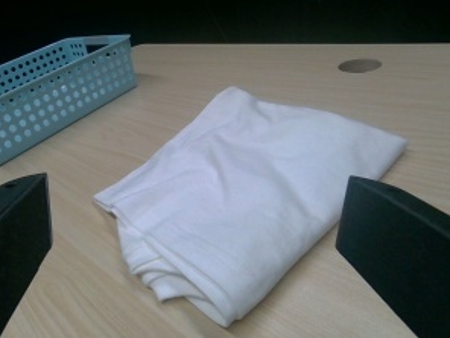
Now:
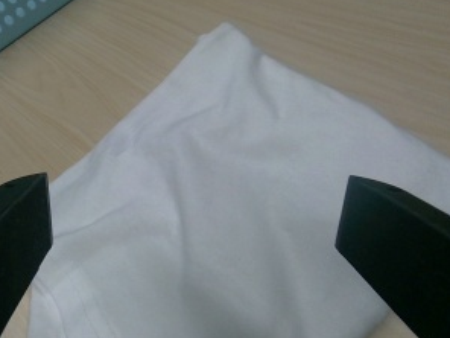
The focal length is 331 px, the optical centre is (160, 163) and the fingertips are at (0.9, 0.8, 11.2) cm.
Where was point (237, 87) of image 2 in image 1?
[244, 113]
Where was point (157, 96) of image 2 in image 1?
[193, 125]
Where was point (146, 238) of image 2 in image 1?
[196, 185]
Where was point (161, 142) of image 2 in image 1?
[200, 141]
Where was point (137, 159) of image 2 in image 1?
[184, 153]
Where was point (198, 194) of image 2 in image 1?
[228, 159]
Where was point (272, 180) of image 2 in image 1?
[274, 149]
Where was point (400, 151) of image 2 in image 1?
[347, 126]
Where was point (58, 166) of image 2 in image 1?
[125, 172]
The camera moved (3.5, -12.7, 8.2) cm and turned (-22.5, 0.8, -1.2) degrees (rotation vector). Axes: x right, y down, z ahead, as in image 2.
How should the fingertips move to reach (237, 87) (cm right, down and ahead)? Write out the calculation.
Match in image 1: (244, 113)
Lens distortion: small
Corrected for the turn = (244, 113) rotated by (22.5, -0.8, 1.2) degrees = (254, -34)
Shift in y = -34 - 87 = -121 px
Pixels from centre = -34 - 163 = -197 px
Depth = (focal length · move down - pixels from centre · move ahead) / shift = (331 · (-12.7) - (-197) · 8.2) / (-121) = (-4203.7 - (-1615.4)) / (-121) = -2588.3 / (-121) = 21.4 cm
Right of the camera = (x - centre x) · depth / focal length = (237 - 160) · 21.4 / 331 = 5.0 cm
Down from the camera = (y - centre y) · depth / focal length = (87 - 163) · 21.4 / 331 = -4.9 cm
Offset = (right, down, depth) - fingertips = (5.0, -4.9, 21.4) - (0.9, 0.8, 11.2) = (4.1, -5.7, 10.2) cm
Would closing now pinch that exact spot? no
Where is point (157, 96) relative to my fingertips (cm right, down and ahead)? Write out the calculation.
Match in image 1: (193, 125)
Lens distortion: small
Corrected for the turn = (193, 125) rotated by (22.5, -0.8, 1.2) degrees = (195, -20)
Shift in y = -20 - 96 = -116 px
Pixels from centre = -20 - 163 = -183 px
Depth = (focal length · move down - pixels from centre · move ahead) / shift = (331 · (-12.7) - (-183) · 8.2) / (-116) = (-4203.7 - (-1500.6)) / (-116) = -2703.1 / (-116) = 23.3 cm
Right of the camera = (x - centre x) · depth / focal length = (157 - 160) · 23.3 / 331 = -0.2 cm
Down from the camera = (y - centre y) · depth / focal length = (96 - 163) · 23.3 / 331 = -4.7 cm
Offset = (right, down, depth) - fingertips = (-0.2, -4.7, 23.3) - (0.9, 0.8, 11.2) = (-1.1, -5.5, 12.1) cm
Would closing now pinch that exact spot? no
